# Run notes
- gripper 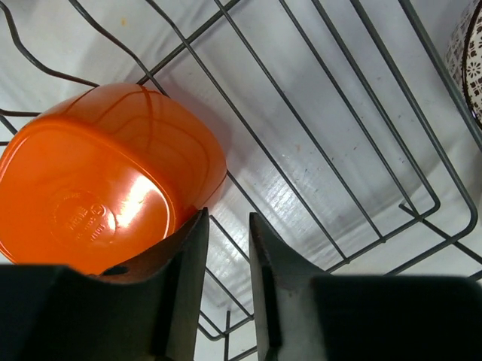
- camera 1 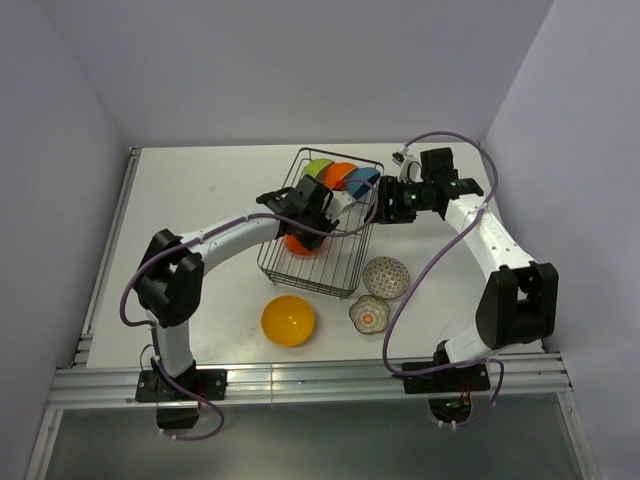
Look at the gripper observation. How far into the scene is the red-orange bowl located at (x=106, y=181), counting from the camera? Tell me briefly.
The red-orange bowl located at (x=106, y=181) appears at a camera distance of 12 centimeters.
